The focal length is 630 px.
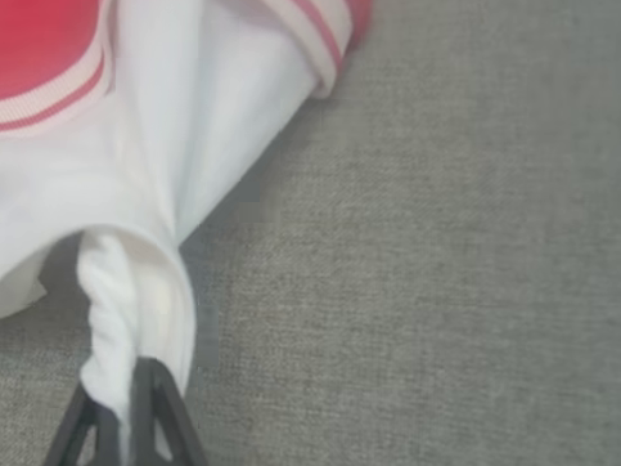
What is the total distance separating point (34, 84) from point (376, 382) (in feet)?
0.366

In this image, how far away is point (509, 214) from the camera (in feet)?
0.475

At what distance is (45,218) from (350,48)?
8.8 cm

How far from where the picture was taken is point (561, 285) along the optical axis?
5.41 inches

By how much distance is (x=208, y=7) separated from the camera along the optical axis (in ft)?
0.460

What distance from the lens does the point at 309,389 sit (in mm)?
130

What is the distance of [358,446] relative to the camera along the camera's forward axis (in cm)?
12.6

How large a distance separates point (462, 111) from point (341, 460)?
3.15 inches

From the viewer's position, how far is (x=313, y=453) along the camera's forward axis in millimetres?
125

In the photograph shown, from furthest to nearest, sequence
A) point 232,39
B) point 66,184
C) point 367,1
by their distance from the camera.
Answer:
1. point 367,1
2. point 232,39
3. point 66,184

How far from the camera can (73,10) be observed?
17.7cm

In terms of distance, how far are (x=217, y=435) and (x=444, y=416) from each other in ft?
0.140

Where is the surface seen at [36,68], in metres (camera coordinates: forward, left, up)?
(0.164, 0.071, 0.045)

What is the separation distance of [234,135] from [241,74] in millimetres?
13

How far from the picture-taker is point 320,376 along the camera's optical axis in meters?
0.132

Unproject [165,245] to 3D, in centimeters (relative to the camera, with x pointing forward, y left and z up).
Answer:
(11.3, 2.5, -0.2)

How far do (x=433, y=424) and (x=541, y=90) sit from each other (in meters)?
0.076

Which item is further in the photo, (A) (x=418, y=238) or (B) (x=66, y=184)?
(A) (x=418, y=238)

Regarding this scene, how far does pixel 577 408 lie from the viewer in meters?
0.128

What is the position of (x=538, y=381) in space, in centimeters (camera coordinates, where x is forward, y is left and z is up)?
(13.0, -4.0, -2.8)

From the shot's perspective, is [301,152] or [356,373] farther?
[301,152]

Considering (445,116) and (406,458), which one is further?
(445,116)

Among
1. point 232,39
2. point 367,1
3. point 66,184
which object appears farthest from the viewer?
point 367,1
